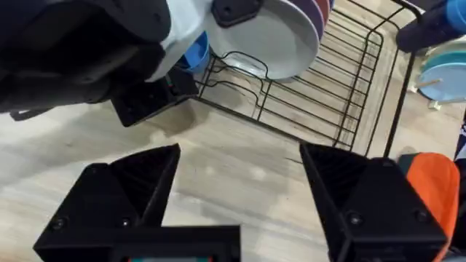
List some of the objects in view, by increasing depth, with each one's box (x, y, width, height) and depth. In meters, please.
- white plate: [208, 0, 112, 79], 0.403 m
- blue cup: [396, 0, 70, 52], 0.456 m
- orange cloth: [407, 153, 53, 109], 0.477 m
- light blue plate: [422, 50, 44, 22], 0.480 m
- light blue plate: [417, 63, 49, 38], 0.513 m
- black wire dish rack: [197, 0, 224, 156], 0.523 m

